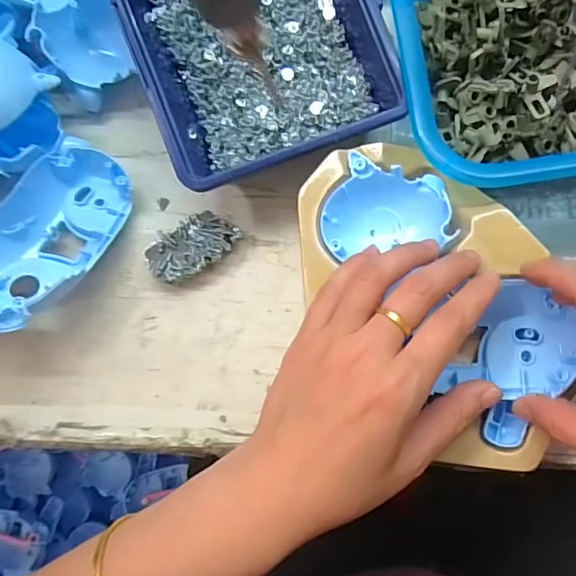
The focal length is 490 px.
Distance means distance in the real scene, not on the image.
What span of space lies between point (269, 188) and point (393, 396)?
0.178m

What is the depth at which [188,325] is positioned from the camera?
0.333 meters

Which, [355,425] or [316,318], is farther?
[316,318]

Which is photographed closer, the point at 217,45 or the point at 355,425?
the point at 355,425

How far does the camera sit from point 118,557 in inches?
9.17

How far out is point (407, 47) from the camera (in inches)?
11.15

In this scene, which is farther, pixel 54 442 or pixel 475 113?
pixel 54 442

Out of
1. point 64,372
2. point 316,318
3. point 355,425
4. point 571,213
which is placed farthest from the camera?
point 64,372

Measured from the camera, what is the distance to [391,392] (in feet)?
0.681

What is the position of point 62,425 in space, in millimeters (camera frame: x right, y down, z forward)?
(-138, 86, 334)

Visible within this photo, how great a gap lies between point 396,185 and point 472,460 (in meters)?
0.162

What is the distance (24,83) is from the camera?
33.0 cm

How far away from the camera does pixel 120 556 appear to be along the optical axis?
0.765 feet

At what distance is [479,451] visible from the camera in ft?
0.849

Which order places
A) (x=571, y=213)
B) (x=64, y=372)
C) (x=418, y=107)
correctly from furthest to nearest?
(x=64, y=372) > (x=571, y=213) > (x=418, y=107)

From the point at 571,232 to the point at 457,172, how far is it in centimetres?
10.6

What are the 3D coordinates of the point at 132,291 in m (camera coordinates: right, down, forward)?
(-0.100, 0.002, 0.344)

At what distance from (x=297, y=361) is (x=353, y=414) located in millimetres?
39

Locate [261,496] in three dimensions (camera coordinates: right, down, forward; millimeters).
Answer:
(-10, 90, 218)

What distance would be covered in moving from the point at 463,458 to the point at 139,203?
0.859 feet

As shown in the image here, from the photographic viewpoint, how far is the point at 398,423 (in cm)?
20.8

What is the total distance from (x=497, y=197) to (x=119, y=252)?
0.255 metres

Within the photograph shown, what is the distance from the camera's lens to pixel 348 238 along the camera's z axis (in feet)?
0.940
